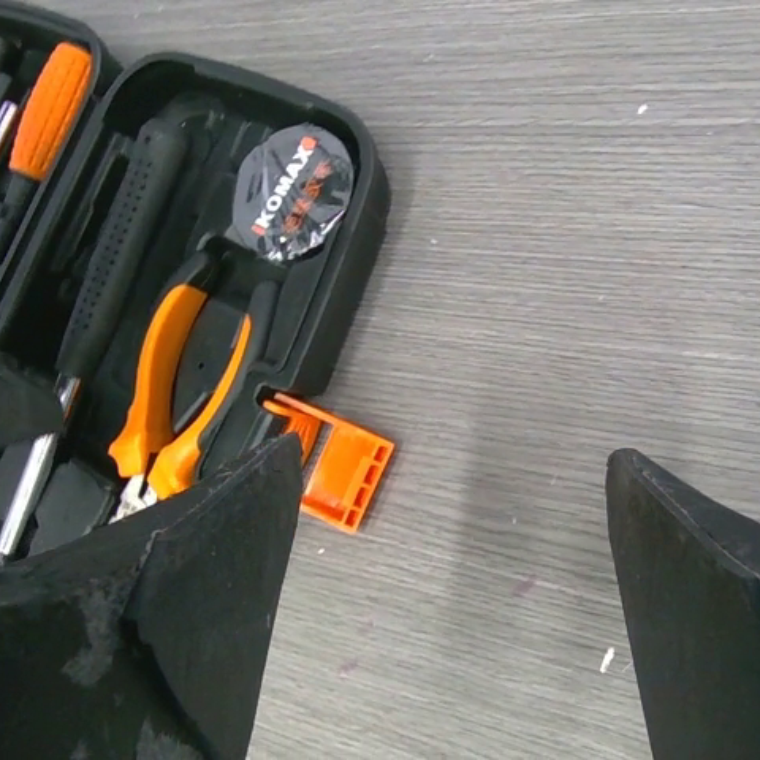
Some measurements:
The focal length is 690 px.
In the frame, the pliers seen at (155, 455) relative to the case seen at (5, 284) is on the right.
direction to move the orange latch seen at (355, 452) to reach the pliers seen at (155, 455), left or right: left
In this shot, the vertical image direction of the orange latch seen at (355, 452) with respect to the case seen at (5, 284) is down.
